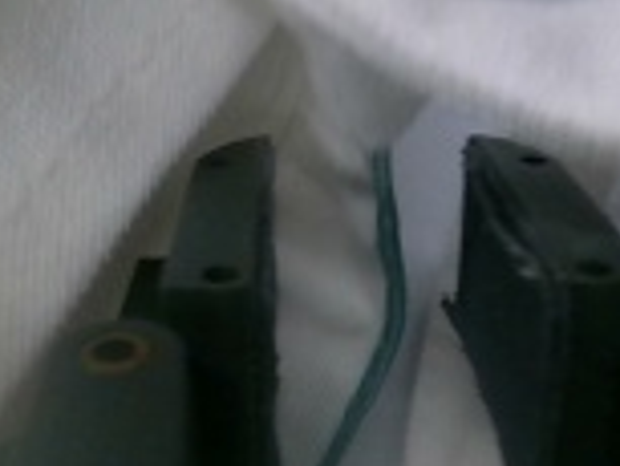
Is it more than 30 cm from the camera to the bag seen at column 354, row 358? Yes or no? No
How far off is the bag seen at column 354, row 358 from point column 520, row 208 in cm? 5.9 cm
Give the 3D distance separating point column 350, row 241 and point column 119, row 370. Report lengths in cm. 8.8 cm
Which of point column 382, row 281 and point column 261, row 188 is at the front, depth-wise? Point column 261, row 188
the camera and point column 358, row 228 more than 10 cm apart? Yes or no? Yes
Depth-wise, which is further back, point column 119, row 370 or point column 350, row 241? Point column 350, row 241
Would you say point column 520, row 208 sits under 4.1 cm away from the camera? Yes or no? No
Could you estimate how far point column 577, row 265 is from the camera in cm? 7.9 cm
